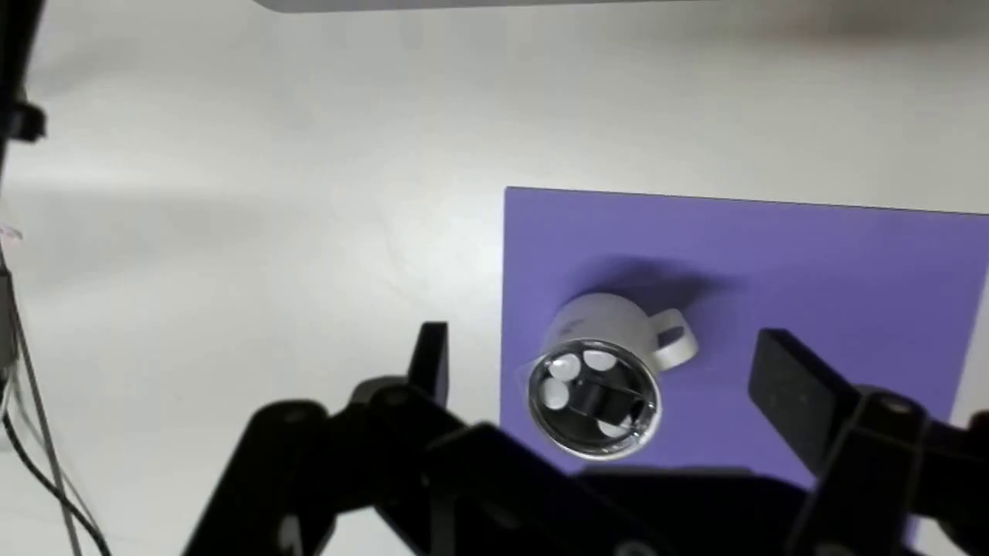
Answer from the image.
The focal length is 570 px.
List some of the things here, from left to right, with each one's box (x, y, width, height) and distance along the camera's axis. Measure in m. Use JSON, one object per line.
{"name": "purple mat", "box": [501, 188, 488, 297], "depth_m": 0.397}
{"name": "white mug", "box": [527, 293, 171, 167], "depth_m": 0.367}

